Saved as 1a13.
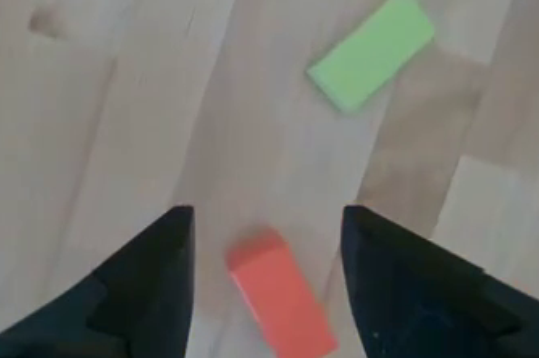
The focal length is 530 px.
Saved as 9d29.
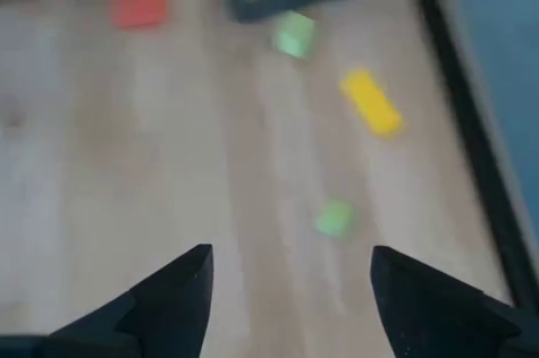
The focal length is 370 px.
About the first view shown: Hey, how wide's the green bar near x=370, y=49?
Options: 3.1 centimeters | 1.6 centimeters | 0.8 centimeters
3.1 centimeters
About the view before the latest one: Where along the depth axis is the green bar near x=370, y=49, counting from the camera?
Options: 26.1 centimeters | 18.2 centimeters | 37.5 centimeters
26.1 centimeters
